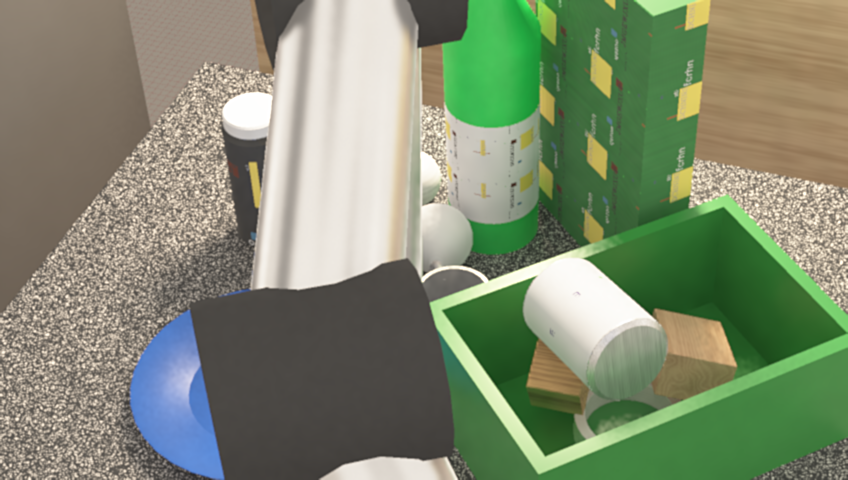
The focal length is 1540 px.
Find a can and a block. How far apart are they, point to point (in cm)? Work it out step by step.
Can: at (595, 329), depth: about 118.6 cm
Block: at (692, 356), depth: about 127.9 cm
Offset across the image: about 9.5 cm
Depth offset = 127.9 - 118.6 = 9.3 cm
Distance = sqrt(offset across the image^2 + depth offset^2) = sqrt(9.5^2 + 9.3^2) = 13.3 cm
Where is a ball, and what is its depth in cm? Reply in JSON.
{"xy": [444, 236], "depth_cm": 143.0}
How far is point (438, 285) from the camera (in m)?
1.365
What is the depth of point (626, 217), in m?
1.383
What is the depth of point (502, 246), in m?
1.486
